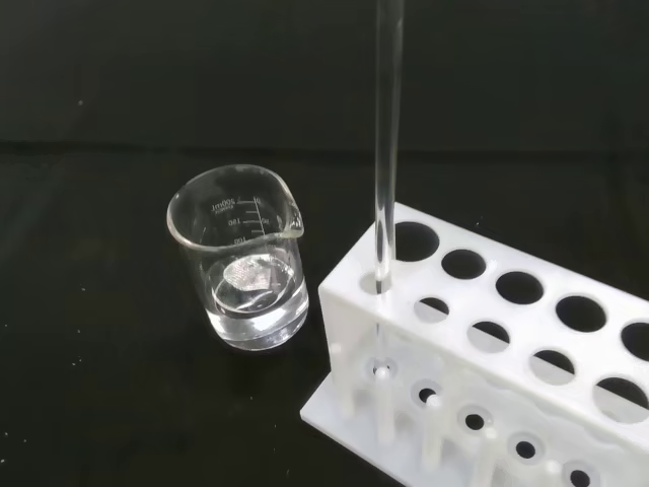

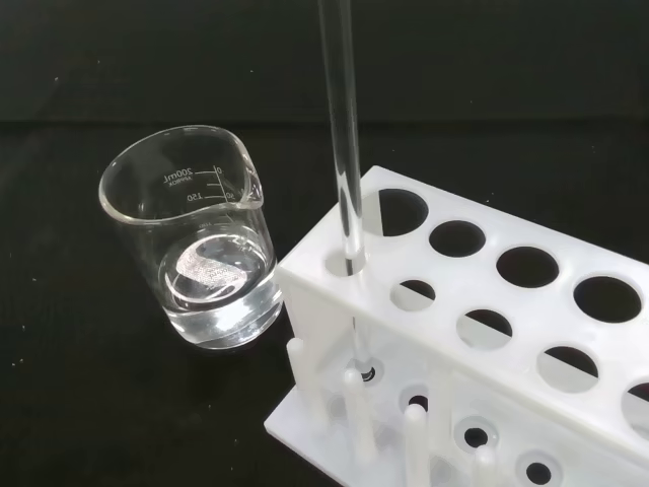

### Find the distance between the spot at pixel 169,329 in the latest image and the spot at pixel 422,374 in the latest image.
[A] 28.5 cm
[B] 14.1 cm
B

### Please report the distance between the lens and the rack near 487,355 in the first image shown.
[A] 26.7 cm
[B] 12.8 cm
A

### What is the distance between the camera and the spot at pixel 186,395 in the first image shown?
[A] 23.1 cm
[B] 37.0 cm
B

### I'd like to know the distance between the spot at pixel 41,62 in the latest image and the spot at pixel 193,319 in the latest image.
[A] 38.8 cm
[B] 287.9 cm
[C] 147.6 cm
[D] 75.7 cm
A

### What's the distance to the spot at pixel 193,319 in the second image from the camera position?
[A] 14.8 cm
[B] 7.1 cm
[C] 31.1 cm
C

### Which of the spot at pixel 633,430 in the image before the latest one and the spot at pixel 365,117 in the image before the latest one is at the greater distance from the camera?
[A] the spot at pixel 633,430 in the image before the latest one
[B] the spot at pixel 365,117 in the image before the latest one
B

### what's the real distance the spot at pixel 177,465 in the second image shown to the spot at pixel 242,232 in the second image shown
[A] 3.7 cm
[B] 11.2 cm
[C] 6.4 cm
B

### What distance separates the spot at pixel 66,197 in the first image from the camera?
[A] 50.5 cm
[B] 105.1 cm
A

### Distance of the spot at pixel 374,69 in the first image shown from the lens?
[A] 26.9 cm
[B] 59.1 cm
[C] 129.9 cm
B

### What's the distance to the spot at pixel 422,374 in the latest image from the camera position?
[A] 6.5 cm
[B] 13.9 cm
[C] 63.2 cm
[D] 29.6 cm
D

